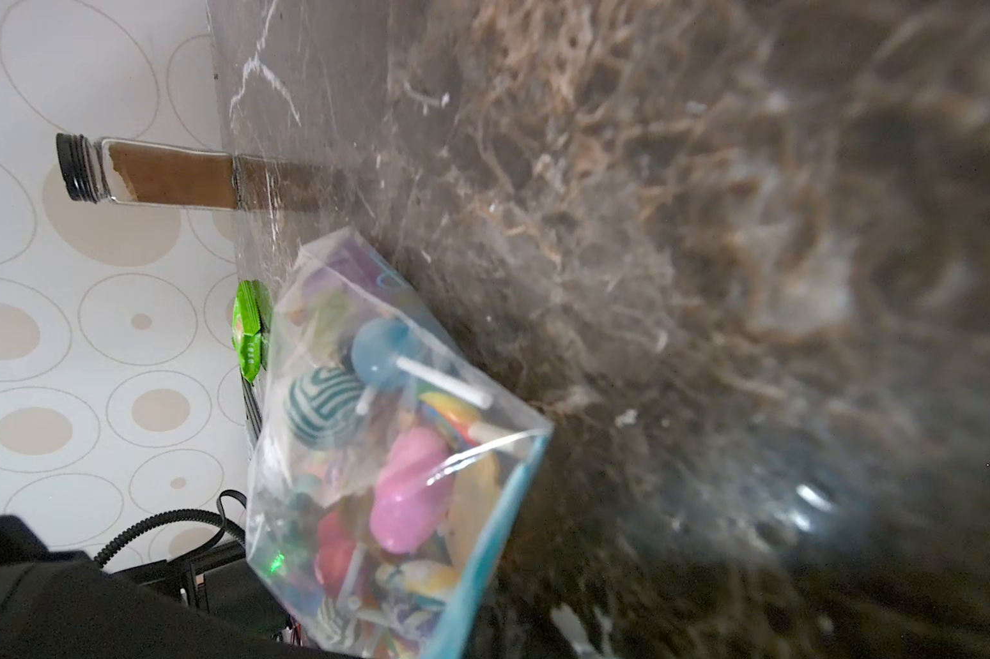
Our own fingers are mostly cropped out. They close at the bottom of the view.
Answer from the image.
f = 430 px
the green packet sideways correction ... 0.213m left.
forward reach from the fingertips to the green packet ... 0.287m.
